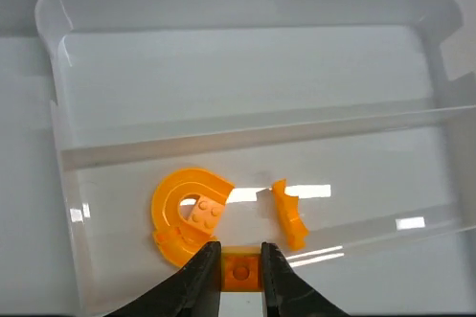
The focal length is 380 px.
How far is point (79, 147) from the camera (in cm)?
20.8
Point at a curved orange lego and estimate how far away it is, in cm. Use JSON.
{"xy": [179, 237], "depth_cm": 20.9}
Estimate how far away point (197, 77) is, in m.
0.231
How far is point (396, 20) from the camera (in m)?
0.271
